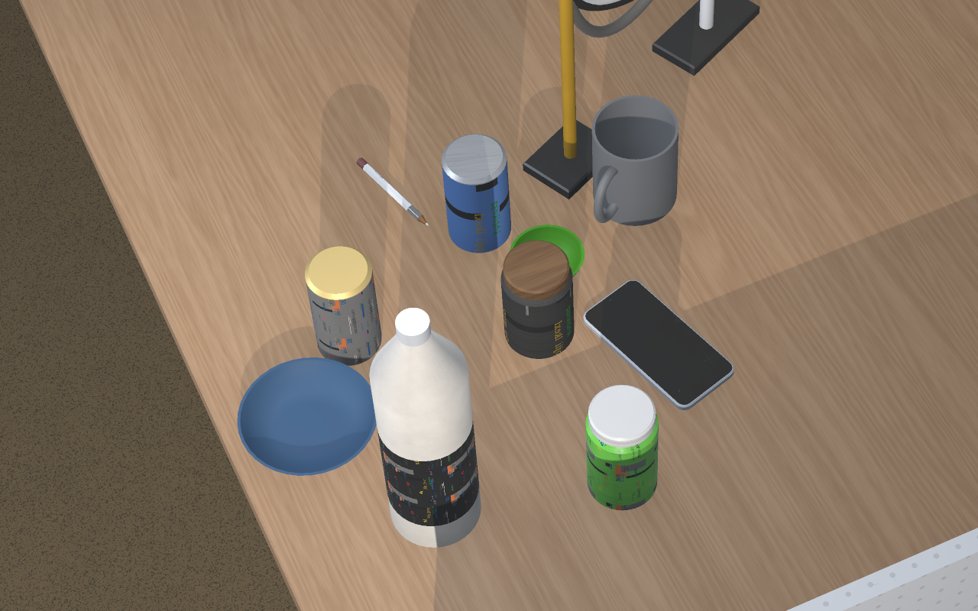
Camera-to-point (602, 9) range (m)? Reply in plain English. About 2.41 metres from the camera.
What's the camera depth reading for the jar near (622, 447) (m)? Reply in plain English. 2.21 metres from the camera.
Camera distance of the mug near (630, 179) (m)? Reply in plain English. Around 2.44 metres.
